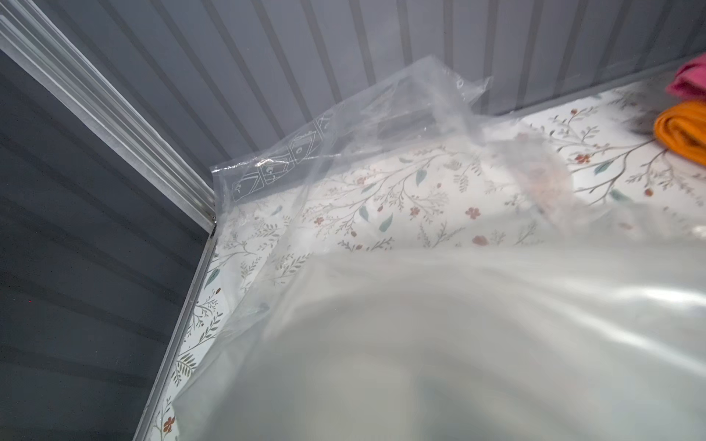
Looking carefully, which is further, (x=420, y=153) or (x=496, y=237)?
(x=420, y=153)

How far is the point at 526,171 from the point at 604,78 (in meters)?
0.239

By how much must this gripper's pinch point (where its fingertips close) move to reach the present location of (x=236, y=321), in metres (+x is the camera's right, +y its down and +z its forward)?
(-0.146, 0.069, 0.214)

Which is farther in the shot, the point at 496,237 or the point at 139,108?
the point at 139,108

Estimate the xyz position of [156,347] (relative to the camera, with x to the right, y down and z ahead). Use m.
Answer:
(-0.291, 0.176, 0.364)

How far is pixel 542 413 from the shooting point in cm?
6.4

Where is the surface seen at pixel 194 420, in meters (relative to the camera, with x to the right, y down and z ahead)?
(-0.047, 0.056, 0.073)

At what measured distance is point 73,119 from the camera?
337 millimetres

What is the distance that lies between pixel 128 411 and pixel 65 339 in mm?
116

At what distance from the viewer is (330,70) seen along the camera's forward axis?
358 millimetres

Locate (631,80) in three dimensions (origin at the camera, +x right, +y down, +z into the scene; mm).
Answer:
(418, -196, 368)

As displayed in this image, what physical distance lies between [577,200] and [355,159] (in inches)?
11.76

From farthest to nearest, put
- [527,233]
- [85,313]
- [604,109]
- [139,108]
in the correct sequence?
[139,108], [604,109], [85,313], [527,233]

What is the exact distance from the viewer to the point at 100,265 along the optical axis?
32.6 centimetres

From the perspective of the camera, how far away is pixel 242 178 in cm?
47.1

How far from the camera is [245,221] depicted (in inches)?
16.79

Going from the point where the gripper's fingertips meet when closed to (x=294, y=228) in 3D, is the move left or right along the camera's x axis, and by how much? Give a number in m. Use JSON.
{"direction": "left", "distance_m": 0.090}

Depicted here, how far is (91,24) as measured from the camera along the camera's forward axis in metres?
0.301

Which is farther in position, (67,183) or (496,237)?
(67,183)

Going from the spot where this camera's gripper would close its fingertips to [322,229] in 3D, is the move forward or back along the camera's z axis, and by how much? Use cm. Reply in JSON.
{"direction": "forward", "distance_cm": 26.7}

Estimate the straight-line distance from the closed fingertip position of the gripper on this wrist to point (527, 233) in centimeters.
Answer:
25.8

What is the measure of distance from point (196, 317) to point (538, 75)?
1.966 ft

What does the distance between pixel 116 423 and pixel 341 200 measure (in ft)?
1.269

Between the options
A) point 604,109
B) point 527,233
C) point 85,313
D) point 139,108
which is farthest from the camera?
point 139,108

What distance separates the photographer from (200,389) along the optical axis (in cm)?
7.5

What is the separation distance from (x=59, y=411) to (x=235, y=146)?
1.215ft

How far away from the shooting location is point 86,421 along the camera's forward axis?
27.7 cm
